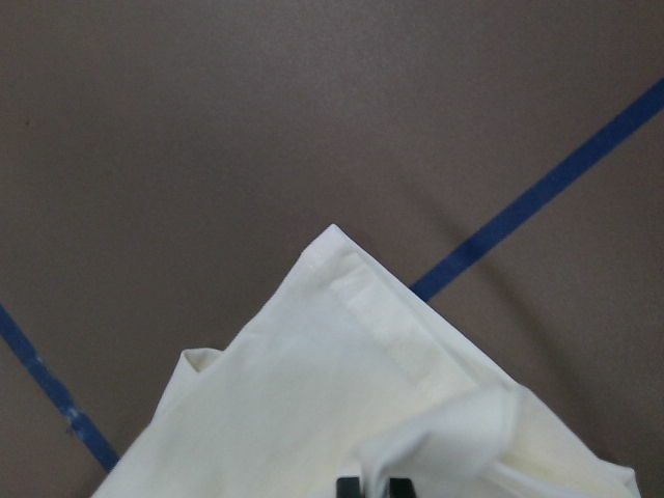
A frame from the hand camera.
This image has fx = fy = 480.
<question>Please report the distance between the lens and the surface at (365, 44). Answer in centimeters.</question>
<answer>In this image, the depth of the surface at (365, 44) is roughly 21.9 centimeters.</answer>
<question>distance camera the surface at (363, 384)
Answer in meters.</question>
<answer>The surface at (363, 384) sits 0.210 meters from the camera.</answer>
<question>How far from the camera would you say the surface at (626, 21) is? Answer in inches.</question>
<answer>From the viewpoint of this photo, the surface at (626, 21) is 8.1 inches away.</answer>
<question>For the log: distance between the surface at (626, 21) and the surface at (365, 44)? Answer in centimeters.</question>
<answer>The distance of the surface at (626, 21) from the surface at (365, 44) is about 11.2 centimeters.</answer>
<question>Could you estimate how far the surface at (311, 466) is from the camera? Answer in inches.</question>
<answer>The surface at (311, 466) lies at roughly 8.3 inches from the camera.</answer>
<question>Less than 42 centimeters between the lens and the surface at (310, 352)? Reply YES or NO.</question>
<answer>YES</answer>
